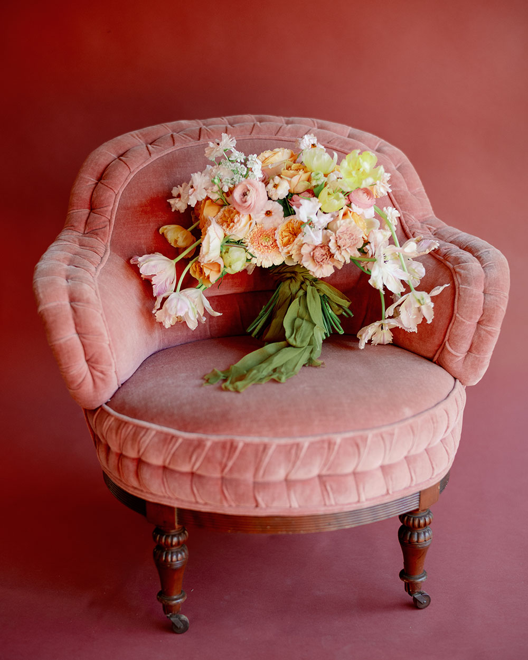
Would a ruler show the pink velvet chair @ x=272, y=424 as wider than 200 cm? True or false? false
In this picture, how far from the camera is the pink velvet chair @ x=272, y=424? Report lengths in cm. 129.7 cm or so.
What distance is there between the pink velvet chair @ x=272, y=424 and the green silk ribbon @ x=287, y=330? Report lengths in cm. 23.3 cm
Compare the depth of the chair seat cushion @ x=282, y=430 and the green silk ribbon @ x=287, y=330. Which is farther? The green silk ribbon is the more distant one.
